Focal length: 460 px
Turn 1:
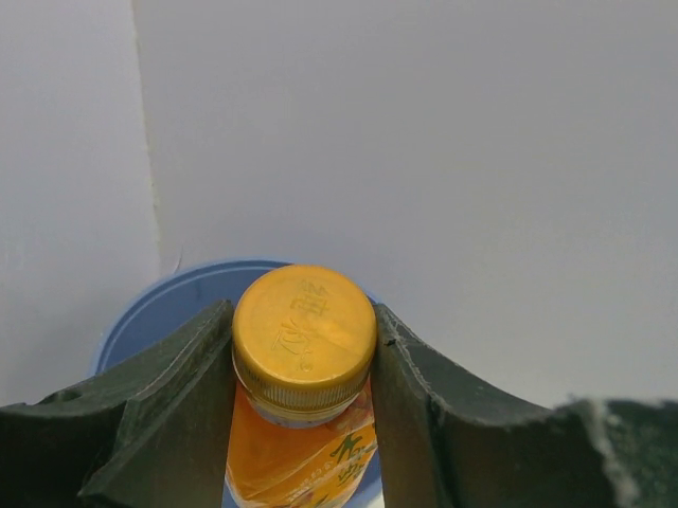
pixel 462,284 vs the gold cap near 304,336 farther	pixel 462,284
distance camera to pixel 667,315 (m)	0.427
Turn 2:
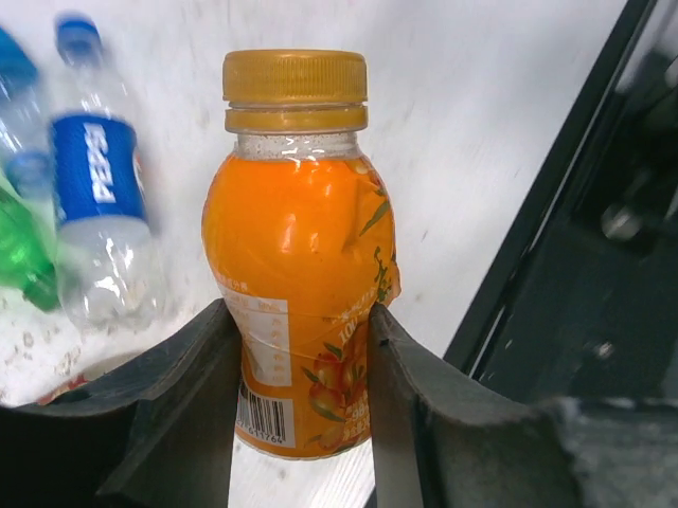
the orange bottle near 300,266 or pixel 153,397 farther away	orange bottle near 300,266
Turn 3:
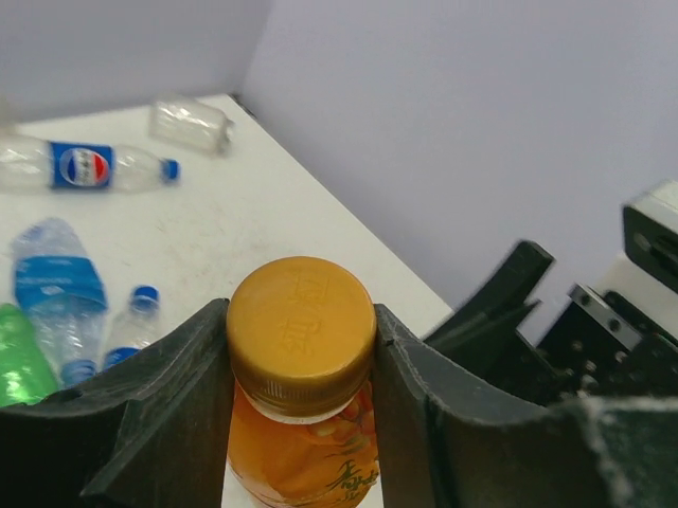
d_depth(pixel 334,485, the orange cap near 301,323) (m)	0.031
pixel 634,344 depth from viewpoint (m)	0.224
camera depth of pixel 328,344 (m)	0.111
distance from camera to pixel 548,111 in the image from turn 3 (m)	0.672
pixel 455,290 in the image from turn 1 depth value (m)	0.481
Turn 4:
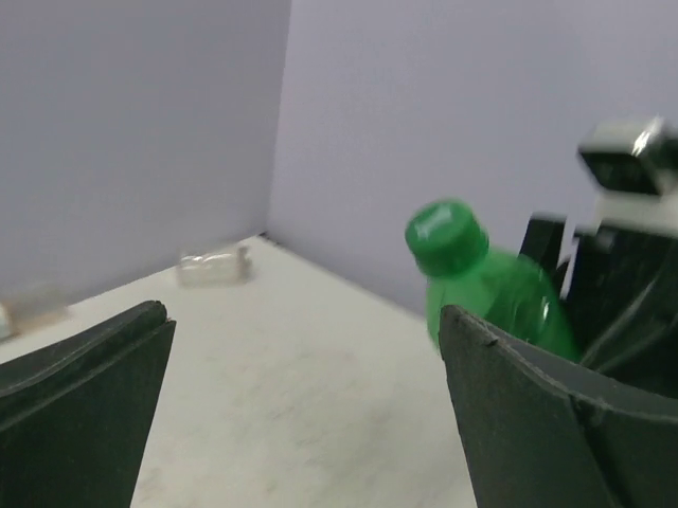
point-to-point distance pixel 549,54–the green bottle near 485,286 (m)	0.590
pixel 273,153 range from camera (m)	0.988
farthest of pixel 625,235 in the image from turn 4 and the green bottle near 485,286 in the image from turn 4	pixel 625,235 in the image from turn 4
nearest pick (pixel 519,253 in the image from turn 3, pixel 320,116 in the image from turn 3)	pixel 519,253 in the image from turn 3
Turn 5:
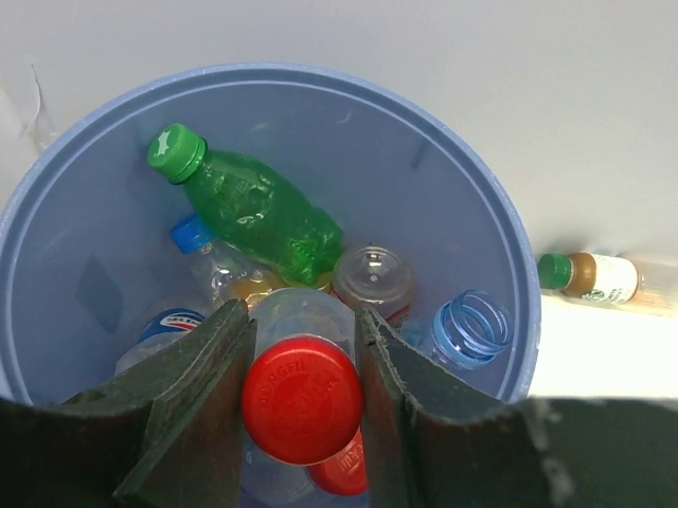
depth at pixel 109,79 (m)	0.349
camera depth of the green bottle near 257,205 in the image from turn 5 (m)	0.263
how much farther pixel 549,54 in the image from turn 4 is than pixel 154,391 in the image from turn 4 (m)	0.525
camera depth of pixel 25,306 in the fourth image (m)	0.636
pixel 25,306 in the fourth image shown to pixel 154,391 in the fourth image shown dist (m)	0.644
